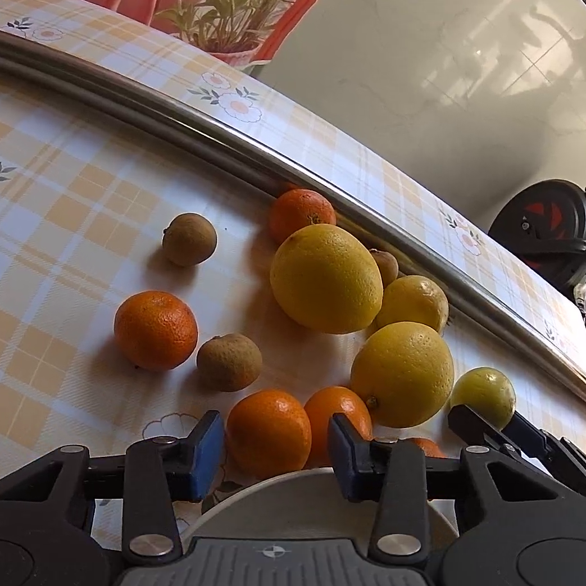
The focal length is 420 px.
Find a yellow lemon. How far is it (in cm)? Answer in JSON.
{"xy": [325, 275], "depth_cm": 20.0}
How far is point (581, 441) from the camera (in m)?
0.361
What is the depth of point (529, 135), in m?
1.163
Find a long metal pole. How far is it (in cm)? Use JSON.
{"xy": [115, 95], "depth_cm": 22.1}
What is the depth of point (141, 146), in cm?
23.7
